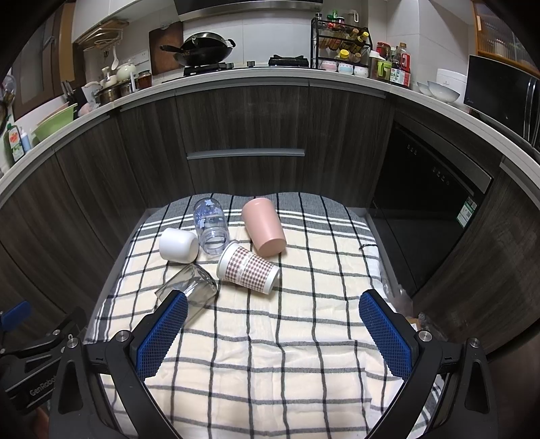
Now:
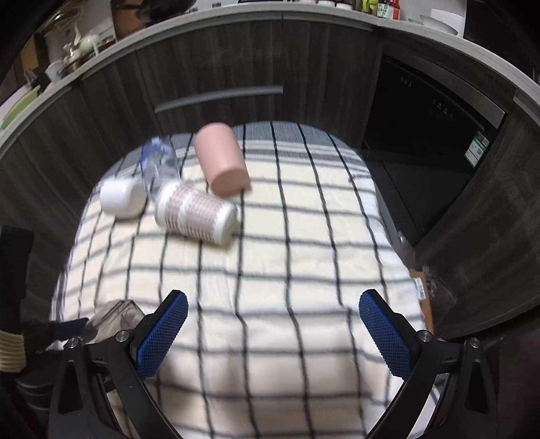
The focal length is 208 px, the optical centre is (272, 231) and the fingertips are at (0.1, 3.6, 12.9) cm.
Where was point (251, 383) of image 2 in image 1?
[286, 391]
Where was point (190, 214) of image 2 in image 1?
[246, 271]
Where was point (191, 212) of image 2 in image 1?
[247, 270]
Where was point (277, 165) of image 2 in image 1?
[305, 234]
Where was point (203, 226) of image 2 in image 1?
[256, 281]
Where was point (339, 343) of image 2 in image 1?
[348, 364]
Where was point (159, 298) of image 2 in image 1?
[214, 330]
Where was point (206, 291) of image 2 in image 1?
[253, 326]
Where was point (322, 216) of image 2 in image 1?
[338, 277]
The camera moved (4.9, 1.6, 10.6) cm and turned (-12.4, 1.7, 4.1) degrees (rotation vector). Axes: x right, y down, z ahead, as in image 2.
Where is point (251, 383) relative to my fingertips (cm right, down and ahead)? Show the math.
In image 1: (286, 391)
Lens distortion: too large to triangulate
Estimated depth ~ 17.4 cm
Right of the camera ~ -2.3 cm
Down from the camera ~ 15.8 cm
Offset = (right, down, depth) - fingertips = (-2.3, 15.8, 17.4) - (0.1, 3.6, 12.9) = (-2.4, 12.2, 4.5) cm
Would closing now pinch that exact spot? no
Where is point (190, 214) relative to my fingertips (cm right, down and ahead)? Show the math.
In image 1: (246, 271)
Lens distortion: too large to triangulate
Estimated depth ~ 23.0 cm
Right of the camera ~ -9.7 cm
Down from the camera ~ -2.1 cm
Offset = (right, down, depth) - fingertips = (-9.7, -2.1, 23.0) - (0.1, 3.6, 12.9) = (-9.8, -5.7, 10.1) cm
Would closing now pinch that exact spot? no
